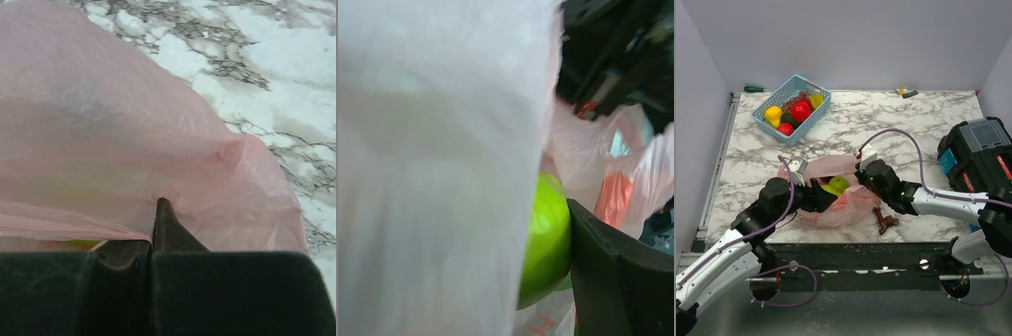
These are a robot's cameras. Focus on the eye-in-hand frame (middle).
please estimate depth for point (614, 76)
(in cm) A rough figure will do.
Looking through the camera, point (614, 76) is about 17 centimetres away.

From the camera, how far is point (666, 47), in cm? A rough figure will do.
Seen from the camera, point (666, 47) lies at a depth of 14 centimetres.

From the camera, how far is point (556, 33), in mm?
Point (556, 33) is at a depth of 177 millimetres.

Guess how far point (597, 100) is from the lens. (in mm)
The distance between the lens and point (597, 100) is 187 millimetres.

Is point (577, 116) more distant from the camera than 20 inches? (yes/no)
no

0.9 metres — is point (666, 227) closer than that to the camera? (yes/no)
yes

